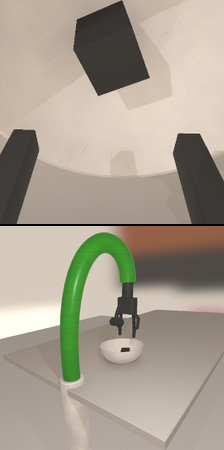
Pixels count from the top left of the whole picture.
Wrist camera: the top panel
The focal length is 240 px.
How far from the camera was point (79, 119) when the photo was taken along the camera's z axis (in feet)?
0.69

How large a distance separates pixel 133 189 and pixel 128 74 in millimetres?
238

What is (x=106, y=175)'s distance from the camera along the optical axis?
0.635 ft

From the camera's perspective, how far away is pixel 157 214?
1.346 ft

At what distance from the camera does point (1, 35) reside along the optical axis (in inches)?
5.89

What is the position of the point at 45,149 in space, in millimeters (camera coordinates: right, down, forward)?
(-49, 28, 180)

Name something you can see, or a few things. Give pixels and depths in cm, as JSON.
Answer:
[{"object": "block", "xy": [109, 49], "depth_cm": 14.7}, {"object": "bowl", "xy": [186, 20], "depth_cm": 19.0}]

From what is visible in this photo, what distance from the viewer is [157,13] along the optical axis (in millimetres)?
186

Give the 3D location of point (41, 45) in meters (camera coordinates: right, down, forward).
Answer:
(-0.055, -0.051, 0.181)

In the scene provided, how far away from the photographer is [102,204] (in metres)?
0.38

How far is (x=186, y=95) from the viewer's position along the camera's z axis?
0.693 feet

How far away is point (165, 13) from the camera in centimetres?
18.7
